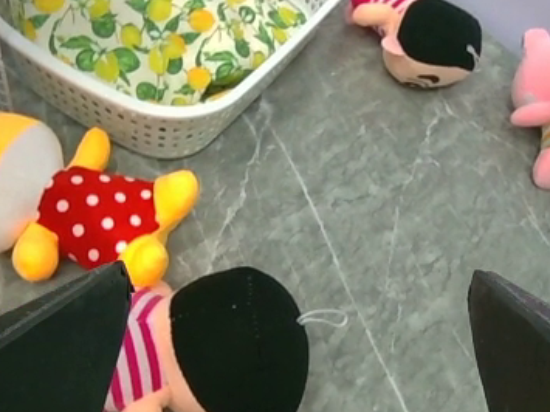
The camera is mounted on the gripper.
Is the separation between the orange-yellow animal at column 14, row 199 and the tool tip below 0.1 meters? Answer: no
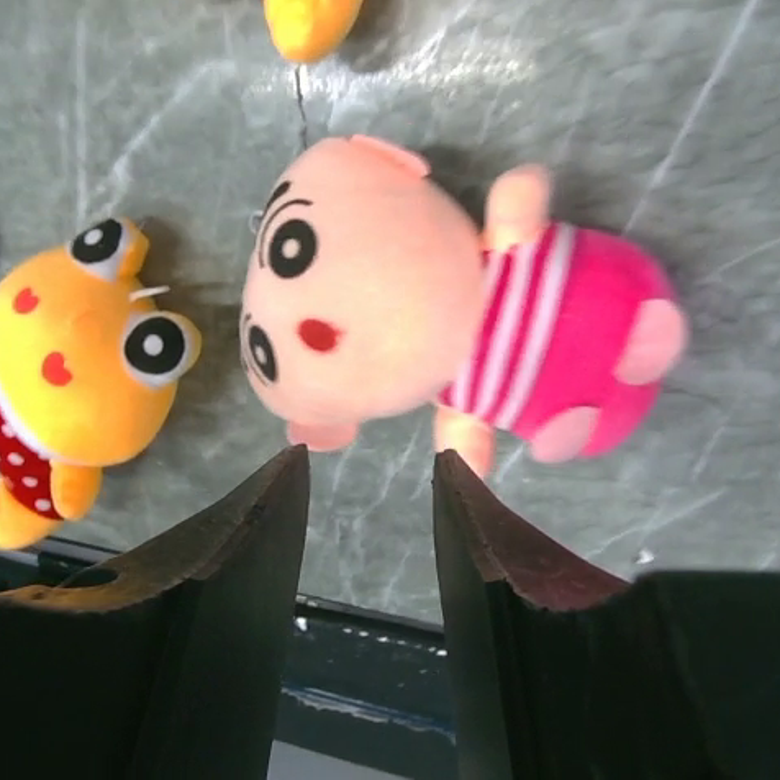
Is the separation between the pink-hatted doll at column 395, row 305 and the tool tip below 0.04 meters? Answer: no
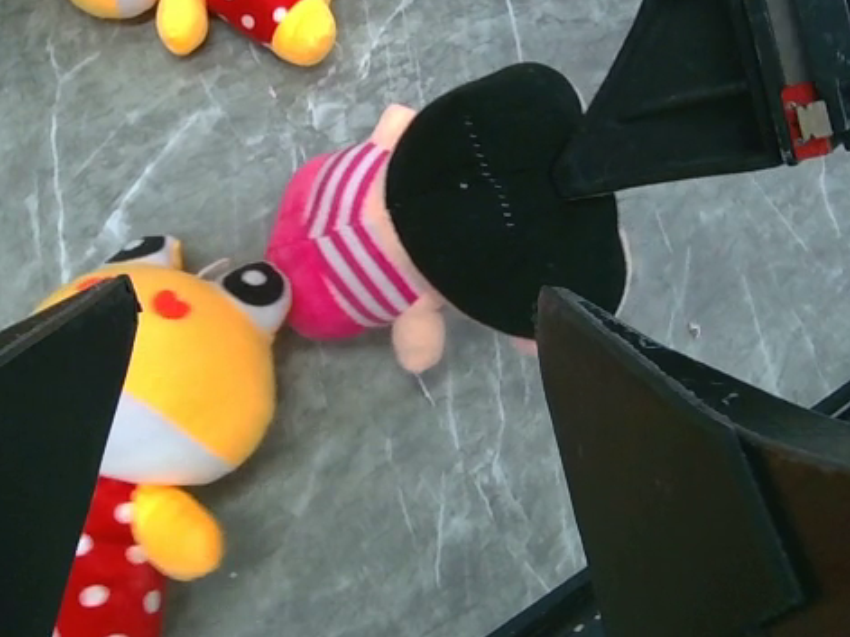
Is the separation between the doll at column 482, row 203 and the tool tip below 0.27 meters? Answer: yes
